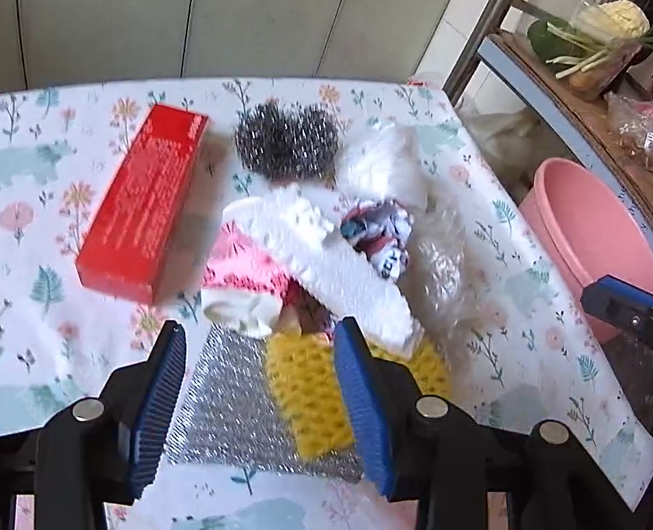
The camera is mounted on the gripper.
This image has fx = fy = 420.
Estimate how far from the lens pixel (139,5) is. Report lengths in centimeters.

About 72.9 centimeters.

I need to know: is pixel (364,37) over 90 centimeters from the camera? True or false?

True.

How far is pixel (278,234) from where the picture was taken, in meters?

Pixel (278,234) sits about 0.184 meters away.

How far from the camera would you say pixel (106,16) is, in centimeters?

Depth: 71.2 centimeters.

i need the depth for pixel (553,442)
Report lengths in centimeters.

Pixel (553,442) sits about 7.2 centimeters away.

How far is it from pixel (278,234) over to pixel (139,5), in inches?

Roughly 34.1 inches.

